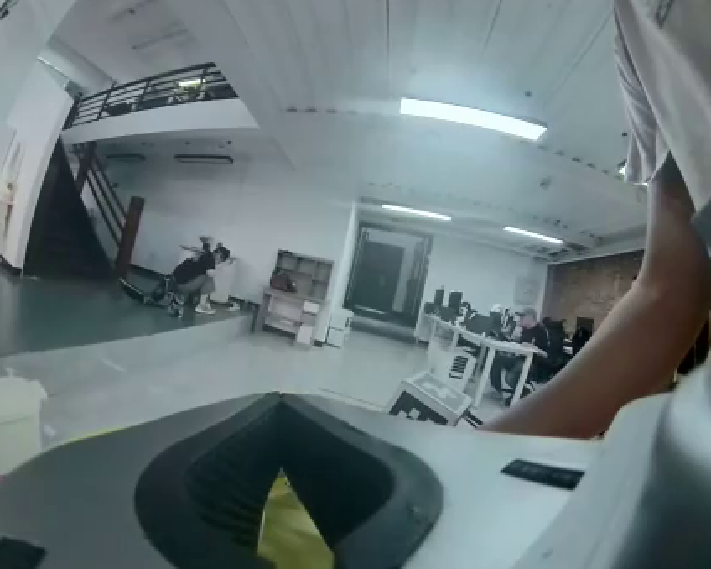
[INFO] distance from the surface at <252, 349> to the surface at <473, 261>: 554 centimetres
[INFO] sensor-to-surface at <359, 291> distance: 671 centimetres
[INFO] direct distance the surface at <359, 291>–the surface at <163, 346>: 528 centimetres
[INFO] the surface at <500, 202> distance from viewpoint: 422 centimetres
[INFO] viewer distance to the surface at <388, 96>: 220 centimetres
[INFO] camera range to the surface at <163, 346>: 173 centimetres
